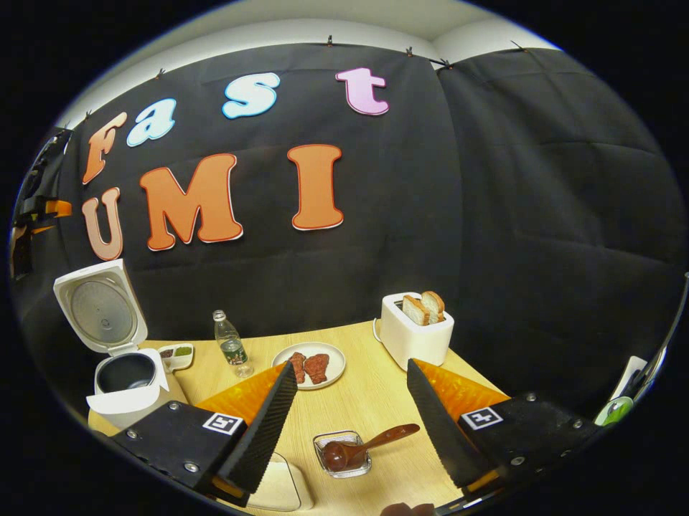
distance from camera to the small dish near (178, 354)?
549 mm
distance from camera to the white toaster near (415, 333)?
438 mm
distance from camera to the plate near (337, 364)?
530 mm
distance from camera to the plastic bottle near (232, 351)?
478 mm
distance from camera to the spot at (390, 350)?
548 mm
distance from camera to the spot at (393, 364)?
519 mm
